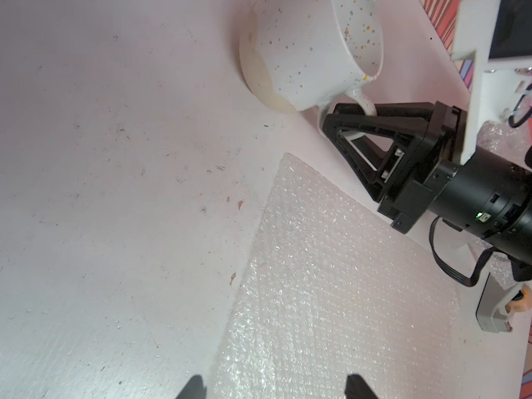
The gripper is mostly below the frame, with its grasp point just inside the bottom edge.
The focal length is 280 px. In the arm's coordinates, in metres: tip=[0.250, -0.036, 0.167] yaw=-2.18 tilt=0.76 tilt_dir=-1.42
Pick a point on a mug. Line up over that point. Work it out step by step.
Mug: pixel (310, 53)
Where the gripper would land: (164, 306)
Gap right in the picture ~ 0.084 m
Gap up in the picture ~ 0.177 m
Picture right, in the arm's axes = (cos(yaw), sin(yaw)) = (cos(-2.18), sin(-2.18)) = (-0.572, -0.820)
Picture up, in the arm's axes = (-sin(yaw), cos(yaw)) = (0.820, -0.572)
Move = gap right * picture right + gap up * picture up = 0.084 * (-0.572, -0.820) + 0.177 * (0.820, -0.572) = (0.097, -0.170) m
New position = tip + move = (0.250, -0.036) + (0.097, -0.170) = (0.347, -0.206) m
Length of the move = sqrt(0.097**2 + (-0.170)**2) = 0.196 m
Lined up to begin with (within 0.02 m)? 0.196 >= 0.02, so no
